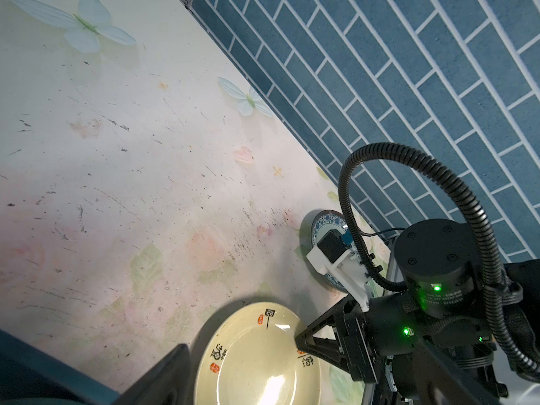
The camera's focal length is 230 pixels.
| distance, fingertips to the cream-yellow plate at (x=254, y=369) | 21.0 cm |
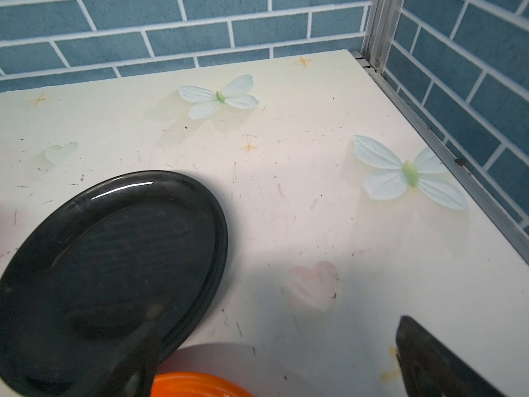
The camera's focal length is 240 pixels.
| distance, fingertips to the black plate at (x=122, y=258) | 14.6 cm |
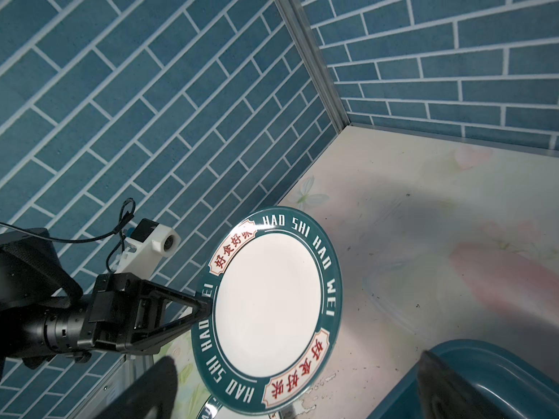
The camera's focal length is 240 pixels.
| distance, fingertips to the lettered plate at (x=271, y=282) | 15.7 cm |
